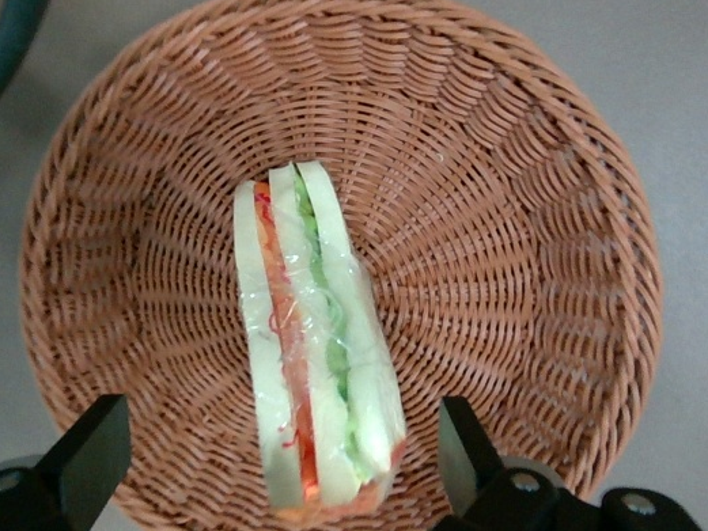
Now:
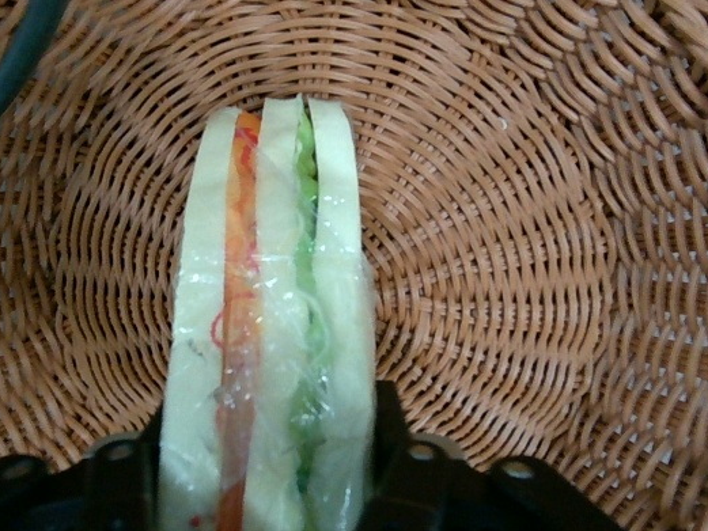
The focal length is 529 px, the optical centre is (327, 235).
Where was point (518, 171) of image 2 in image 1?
[455, 189]
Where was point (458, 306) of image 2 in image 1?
[426, 289]
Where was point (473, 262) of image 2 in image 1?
[432, 257]
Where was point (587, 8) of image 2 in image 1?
[477, 80]
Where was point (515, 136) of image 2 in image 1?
[451, 165]
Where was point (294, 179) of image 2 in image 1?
[299, 220]
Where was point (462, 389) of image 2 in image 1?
[438, 348]
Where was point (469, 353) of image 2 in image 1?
[439, 322]
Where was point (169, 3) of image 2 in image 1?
[199, 105]
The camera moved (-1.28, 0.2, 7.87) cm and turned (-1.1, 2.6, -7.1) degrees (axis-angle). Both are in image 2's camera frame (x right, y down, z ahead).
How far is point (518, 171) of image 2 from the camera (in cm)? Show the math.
Match in image 1: (455, 189)
Lens distortion: small
Corrected for the turn = (455, 189) rotated by (1.1, -2.6, 7.1) degrees = (435, 194)
Disparity in x = 435 - 518 = -83 px
Pixels from centre = 435 - 327 = 108 px
Depth = (focal length * move right - pixels from centre * move ahead) / disparity = (529 * (-1.28) - 108 * 7.87) / (-83) = (-677.12 - 849.96) / (-83) = -1527.08 / (-83) = 18.4 cm
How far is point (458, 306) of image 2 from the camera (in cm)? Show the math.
Match in image 1: (426, 289)
Lens distortion: small
Corrected for the turn = (426, 289) rotated by (1.1, -2.6, 7.1) degrees = (395, 289)
Disparity in x = 395 - 458 = -63 px
Pixels from centre = 395 - 327 = 68 px
Depth = (focal length * move right - pixels from centre * move ahead) / disparity = (529 * (-1.28) - 68 * 7.87) / (-63) = (-677.12 - 535.16) / (-63) = -1212.28 / (-63) = 19.2 cm
